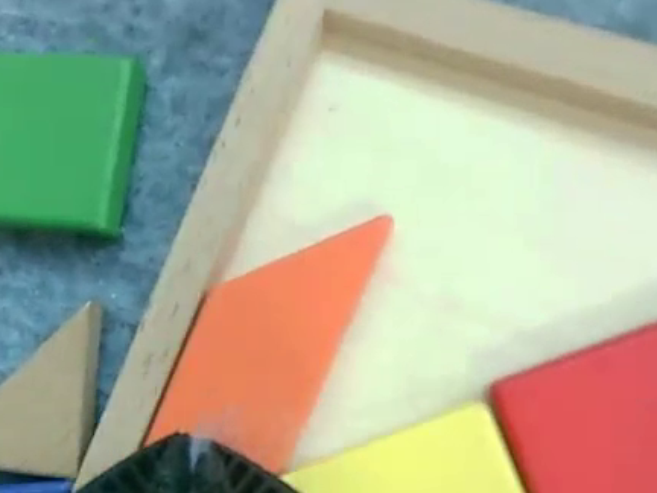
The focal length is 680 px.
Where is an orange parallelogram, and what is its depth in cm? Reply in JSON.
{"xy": [277, 343], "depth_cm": 12.1}
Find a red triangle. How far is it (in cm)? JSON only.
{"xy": [616, 478], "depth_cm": 10.8}
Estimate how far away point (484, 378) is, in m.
0.119
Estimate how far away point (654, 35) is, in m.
0.116
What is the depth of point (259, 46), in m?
0.124
